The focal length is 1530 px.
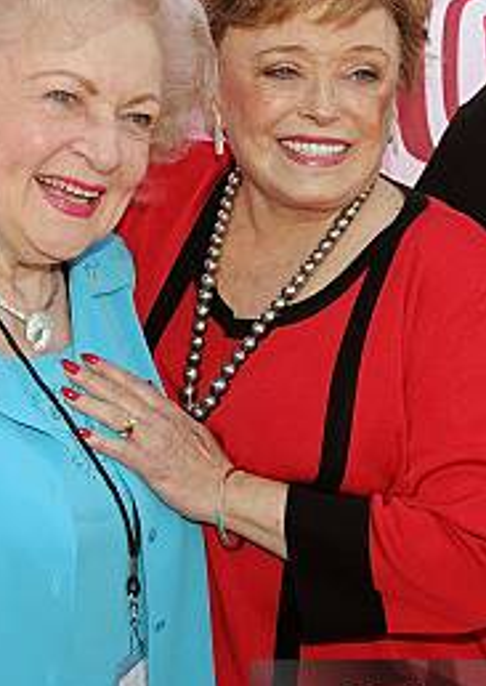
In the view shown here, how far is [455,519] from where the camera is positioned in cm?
167

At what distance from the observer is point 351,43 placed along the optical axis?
177 centimetres

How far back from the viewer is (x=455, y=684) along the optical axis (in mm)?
1823

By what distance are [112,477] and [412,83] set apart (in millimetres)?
629

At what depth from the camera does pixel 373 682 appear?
1.79m

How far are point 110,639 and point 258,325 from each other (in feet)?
1.39

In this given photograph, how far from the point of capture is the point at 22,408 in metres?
1.53

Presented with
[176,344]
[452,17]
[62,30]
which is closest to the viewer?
[62,30]

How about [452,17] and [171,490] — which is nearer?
[171,490]

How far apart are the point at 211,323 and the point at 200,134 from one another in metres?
0.42

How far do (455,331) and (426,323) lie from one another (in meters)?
0.04

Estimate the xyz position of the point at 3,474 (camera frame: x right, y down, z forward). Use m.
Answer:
(-0.23, 0.13, 1.49)

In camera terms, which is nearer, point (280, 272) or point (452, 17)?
point (280, 272)

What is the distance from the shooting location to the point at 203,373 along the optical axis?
1.83m

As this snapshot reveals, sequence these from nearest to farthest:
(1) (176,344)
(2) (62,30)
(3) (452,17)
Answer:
1. (2) (62,30)
2. (1) (176,344)
3. (3) (452,17)

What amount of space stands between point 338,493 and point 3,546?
1.43ft

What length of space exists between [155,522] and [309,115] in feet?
1.65

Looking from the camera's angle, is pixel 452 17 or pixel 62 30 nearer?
pixel 62 30

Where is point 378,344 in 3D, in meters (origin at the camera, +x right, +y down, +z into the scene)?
(0.15, 0.00, 1.75)

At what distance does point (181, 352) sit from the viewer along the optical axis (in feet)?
6.08

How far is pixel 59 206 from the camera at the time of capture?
160cm

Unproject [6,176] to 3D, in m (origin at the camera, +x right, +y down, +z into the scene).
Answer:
(-0.24, -0.17, 1.58)

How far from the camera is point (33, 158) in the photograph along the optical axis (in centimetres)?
157
